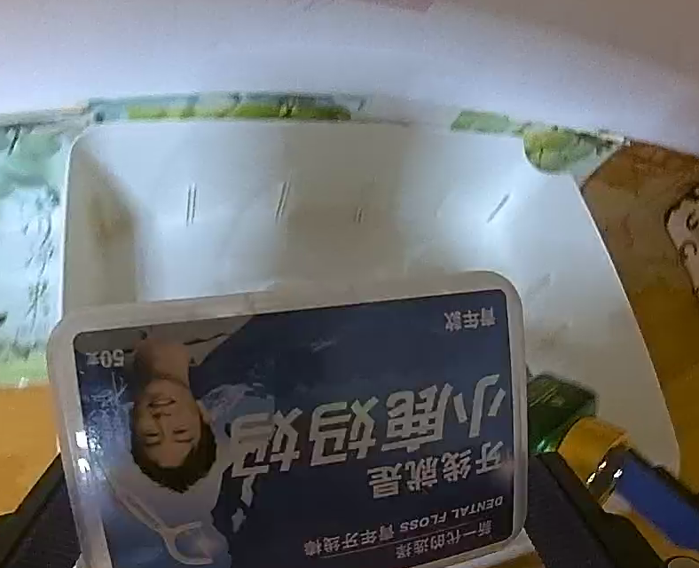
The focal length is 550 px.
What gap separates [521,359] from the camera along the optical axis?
0.327ft

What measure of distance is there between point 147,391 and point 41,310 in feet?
0.830

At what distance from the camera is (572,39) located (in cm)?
28.3

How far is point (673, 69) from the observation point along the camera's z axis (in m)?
0.318

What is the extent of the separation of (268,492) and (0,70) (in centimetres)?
24.0

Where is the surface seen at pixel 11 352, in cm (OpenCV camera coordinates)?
(-19.3, 3.8, 26.7)

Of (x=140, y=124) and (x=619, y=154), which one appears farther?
(x=619, y=154)

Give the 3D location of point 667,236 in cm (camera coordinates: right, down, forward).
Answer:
(33.3, -5.2, 49.9)

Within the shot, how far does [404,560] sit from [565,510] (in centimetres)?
3.1

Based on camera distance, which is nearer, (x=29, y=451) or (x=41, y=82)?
(x=41, y=82)

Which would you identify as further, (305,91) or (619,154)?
(619,154)

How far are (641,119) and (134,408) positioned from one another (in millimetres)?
412

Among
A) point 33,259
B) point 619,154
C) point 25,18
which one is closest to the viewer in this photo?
point 25,18

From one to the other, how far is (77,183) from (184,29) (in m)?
0.093

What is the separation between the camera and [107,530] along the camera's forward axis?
0.079 metres

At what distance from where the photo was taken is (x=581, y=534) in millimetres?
79

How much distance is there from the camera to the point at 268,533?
8.5cm

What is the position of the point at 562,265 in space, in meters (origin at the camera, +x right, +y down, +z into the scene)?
(0.147, -0.013, 0.355)

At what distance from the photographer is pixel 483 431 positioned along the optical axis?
0.314ft

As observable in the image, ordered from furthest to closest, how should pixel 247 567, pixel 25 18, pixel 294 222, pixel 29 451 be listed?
pixel 294 222 → pixel 29 451 → pixel 25 18 → pixel 247 567

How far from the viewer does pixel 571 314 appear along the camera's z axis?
347 mm

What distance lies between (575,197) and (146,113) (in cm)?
27.1

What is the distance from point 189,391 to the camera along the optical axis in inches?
3.23
